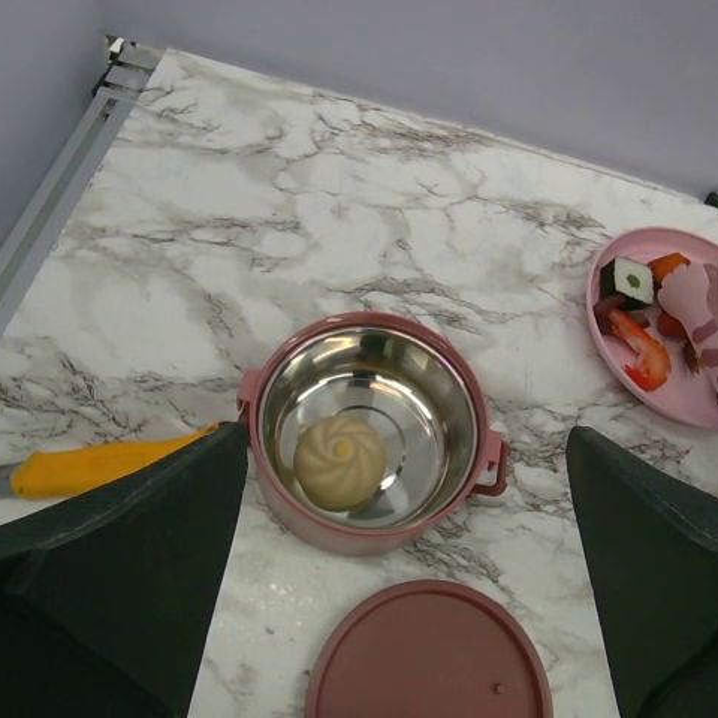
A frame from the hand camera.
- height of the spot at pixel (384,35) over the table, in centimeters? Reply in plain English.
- Its height is 6.3 cm.
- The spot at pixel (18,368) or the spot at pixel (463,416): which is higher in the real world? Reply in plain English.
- It's the spot at pixel (463,416).
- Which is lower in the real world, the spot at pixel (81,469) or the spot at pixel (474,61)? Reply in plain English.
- It's the spot at pixel (81,469).
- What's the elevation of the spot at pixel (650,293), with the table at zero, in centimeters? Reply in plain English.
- Its height is 3.0 cm.
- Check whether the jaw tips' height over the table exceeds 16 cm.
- yes
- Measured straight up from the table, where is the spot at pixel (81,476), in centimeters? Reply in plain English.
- Its height is 1.6 cm.
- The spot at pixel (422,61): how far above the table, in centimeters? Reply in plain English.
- It's 4.9 cm up.
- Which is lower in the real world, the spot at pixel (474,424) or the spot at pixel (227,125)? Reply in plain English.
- The spot at pixel (227,125) is lower.
